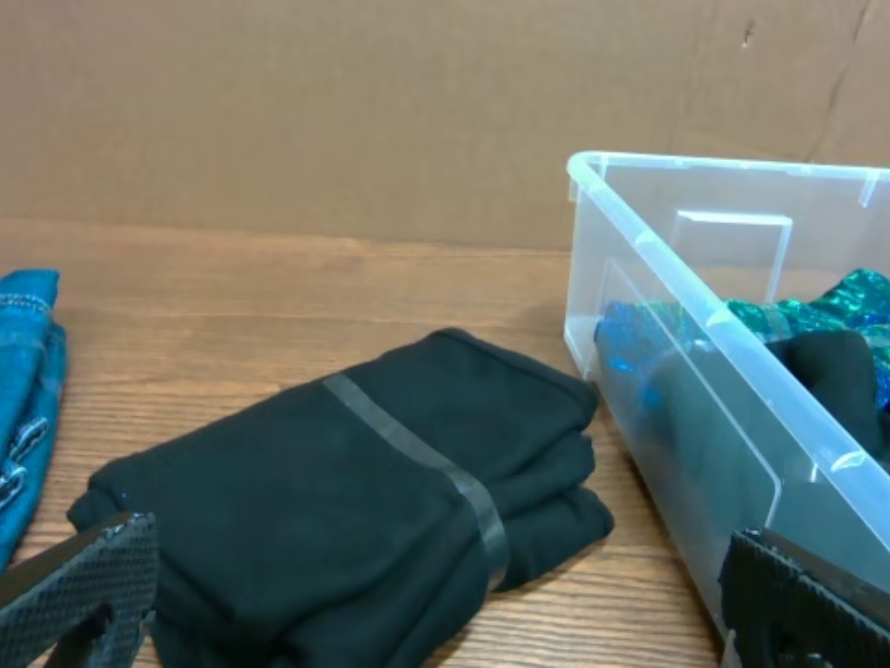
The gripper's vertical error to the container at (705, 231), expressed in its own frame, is 5.6cm down.
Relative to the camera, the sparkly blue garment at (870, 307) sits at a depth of 42.2cm.
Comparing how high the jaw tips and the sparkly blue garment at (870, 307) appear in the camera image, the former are lower.
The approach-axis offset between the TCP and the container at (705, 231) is 37.0cm.
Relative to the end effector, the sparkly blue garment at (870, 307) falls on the right.
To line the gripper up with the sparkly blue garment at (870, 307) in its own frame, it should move 30.1cm right and 9.5cm down.
